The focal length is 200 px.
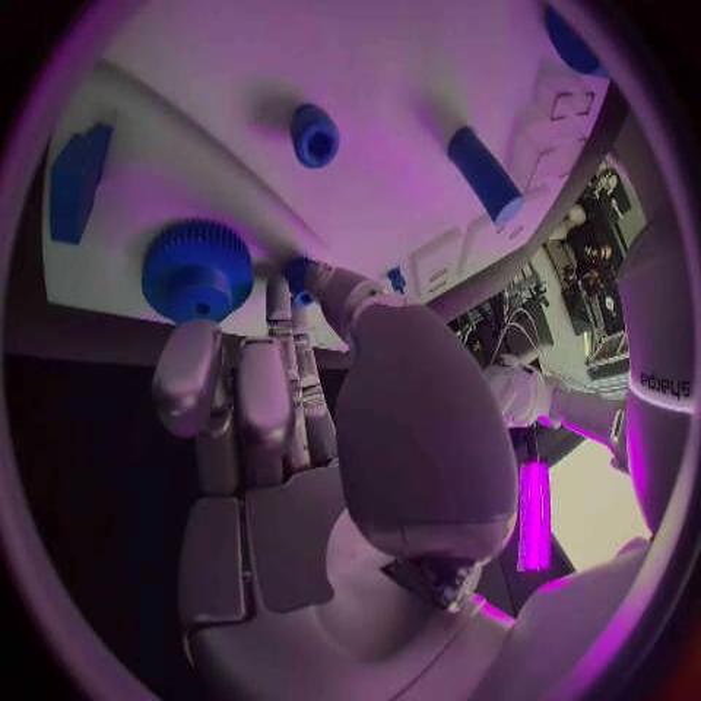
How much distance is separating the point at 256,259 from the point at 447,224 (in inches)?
5.97

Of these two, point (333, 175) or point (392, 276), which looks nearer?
point (333, 175)

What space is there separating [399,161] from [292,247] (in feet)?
0.231

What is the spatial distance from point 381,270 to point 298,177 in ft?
0.390

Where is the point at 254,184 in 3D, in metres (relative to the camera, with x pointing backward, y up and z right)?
(-0.066, 0.056, -0.038)

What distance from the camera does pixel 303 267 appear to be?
11.3 centimetres

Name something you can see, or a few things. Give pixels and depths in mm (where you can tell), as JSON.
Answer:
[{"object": "little blue round peg", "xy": [314, 136]}, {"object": "blue cylindrical rod", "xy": [484, 171], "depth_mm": 55}, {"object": "blue toothed gear wheel", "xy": [196, 267], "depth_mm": 72}]

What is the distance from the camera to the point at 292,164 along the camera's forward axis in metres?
0.062

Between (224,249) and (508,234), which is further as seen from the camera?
(508,234)

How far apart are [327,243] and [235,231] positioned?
5.6 centimetres

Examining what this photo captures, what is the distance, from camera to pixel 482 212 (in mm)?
138

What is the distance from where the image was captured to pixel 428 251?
0.532 ft

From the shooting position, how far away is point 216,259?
7.7 centimetres

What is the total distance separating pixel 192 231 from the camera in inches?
2.51

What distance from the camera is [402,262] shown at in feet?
0.571

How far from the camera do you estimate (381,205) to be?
10.1 centimetres

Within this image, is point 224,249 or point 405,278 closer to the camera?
point 224,249

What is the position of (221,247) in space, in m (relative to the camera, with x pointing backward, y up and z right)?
(-0.075, 0.038, -0.056)
